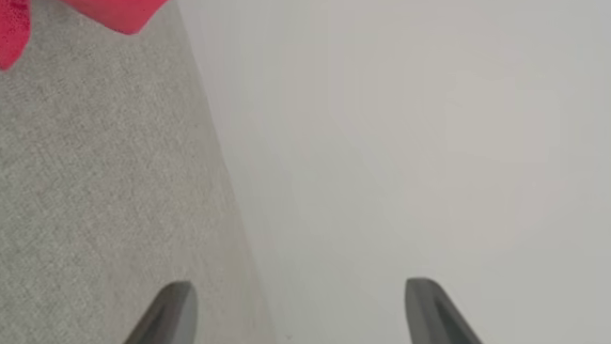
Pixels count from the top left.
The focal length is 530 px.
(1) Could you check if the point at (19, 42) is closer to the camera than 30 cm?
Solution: Yes
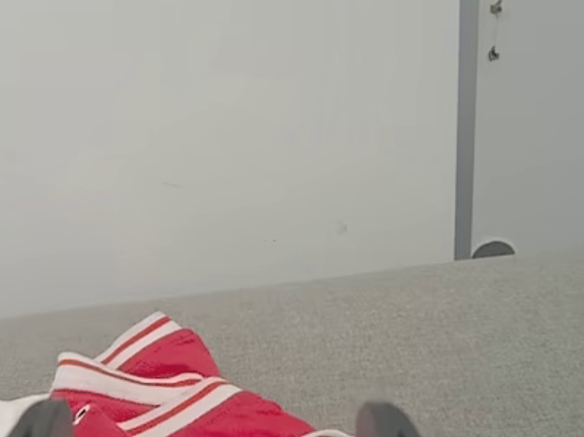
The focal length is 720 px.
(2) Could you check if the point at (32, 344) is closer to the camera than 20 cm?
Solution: No
